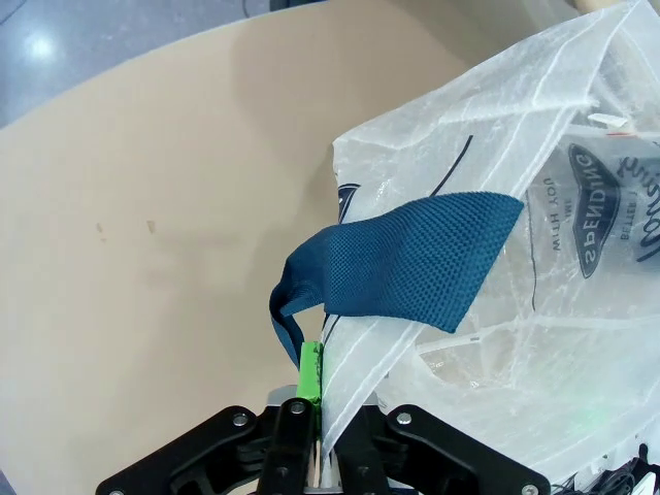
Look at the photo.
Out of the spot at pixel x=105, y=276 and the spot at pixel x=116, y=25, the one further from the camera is the spot at pixel x=116, y=25.
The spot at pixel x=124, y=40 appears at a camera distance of 45.2 in.
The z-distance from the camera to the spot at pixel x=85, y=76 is 44.3 in.
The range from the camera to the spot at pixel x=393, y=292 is 3.9 in.
